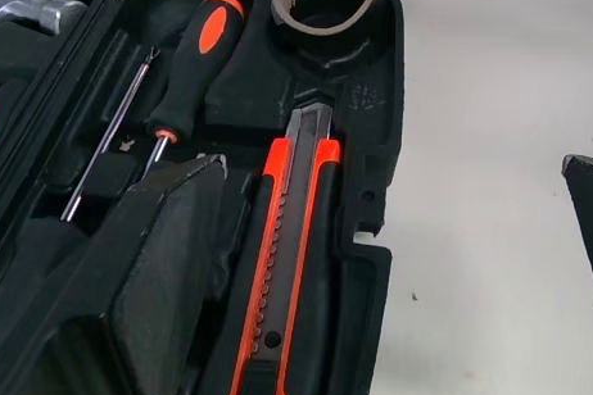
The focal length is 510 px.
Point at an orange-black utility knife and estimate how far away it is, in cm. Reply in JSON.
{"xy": [262, 376], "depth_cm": 15.3}
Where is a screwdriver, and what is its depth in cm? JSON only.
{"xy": [211, 35], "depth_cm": 22.6}
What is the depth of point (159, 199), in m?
0.075
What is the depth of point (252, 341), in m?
0.159
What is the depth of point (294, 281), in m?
0.167
